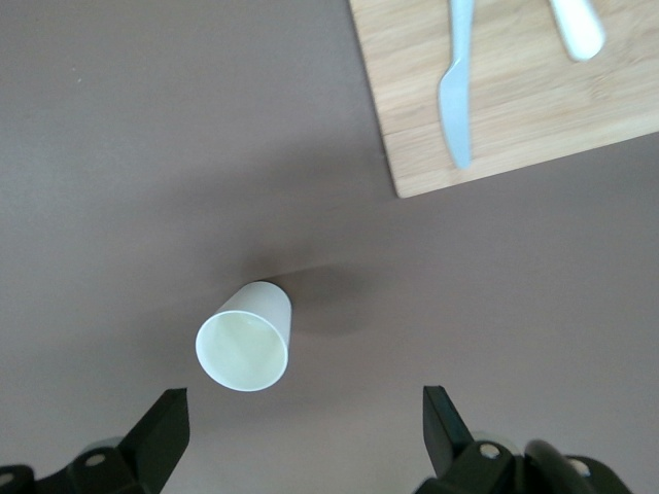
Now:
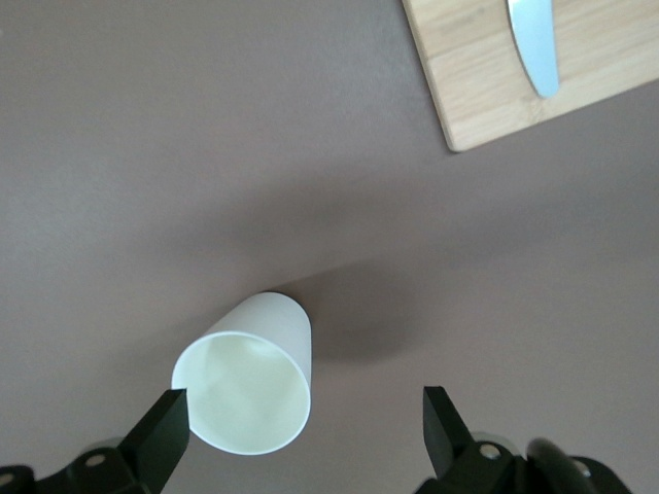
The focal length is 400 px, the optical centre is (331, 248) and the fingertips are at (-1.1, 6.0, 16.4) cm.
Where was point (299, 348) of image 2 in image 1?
[281, 322]
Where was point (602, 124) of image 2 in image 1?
[501, 187]
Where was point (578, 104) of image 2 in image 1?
[483, 175]
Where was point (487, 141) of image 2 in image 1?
[421, 193]
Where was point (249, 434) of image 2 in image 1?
[245, 378]
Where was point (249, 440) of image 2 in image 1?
[245, 382]
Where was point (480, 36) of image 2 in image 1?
[420, 124]
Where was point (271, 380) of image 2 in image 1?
[261, 344]
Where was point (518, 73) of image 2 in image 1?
[444, 151]
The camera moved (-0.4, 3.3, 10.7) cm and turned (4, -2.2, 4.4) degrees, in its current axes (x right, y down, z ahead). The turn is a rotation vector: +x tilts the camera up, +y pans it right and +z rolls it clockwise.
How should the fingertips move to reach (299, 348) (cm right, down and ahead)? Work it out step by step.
In image 1: (281, 322)
Lens distortion: small
Without the rotation = (281, 322) rotated by (-4, 2.2, -4.4) degrees = (303, 354)
Shift in y = 354 - 348 = 6 px, too small to triangulate
Estimated depth ~ 22.2 cm
Right of the camera = (x - centre x) * depth / focal length = (299 - 331) * 22.2 / 400 = -1.8 cm
Down from the camera = (y - centre y) * depth / focal length = (348 - 248) * 22.2 / 400 = 5.5 cm
Offset = (right, down, depth) - fingertips = (-1.8, 5.5, 22.2) - (-1.1, 6.0, 16.4) = (-0.7, -0.5, 5.8) cm
Between the fingers? no
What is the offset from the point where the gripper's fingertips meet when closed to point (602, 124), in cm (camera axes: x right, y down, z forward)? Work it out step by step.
In image 1: (501, 187)
Lens distortion: small
Without the rotation = (501, 187) rotated by (-4, 2.2, -4.4) degrees = (514, 201)
Shift in x = 514 - 602 = -88 px
Pixels from centre = 514 - 331 = 183 px
Depth = (focal length * move right - pixels from centre * move ahead) / shift = (400 * (-0.4) - 183 * 10.7) / (-88) = (-160 - 1958.1) / (-88) = -2118.1 / (-88) = 24.1 cm
Right of the camera ~ 16.6 cm
Down from the camera ~ -7.6 cm
Offset = (right, down, depth) - fingertips = (16.6, -7.6, 24.1) - (-1.1, 6.0, 16.4) = (17.7, -13.6, 7.7) cm
Between the fingers? no
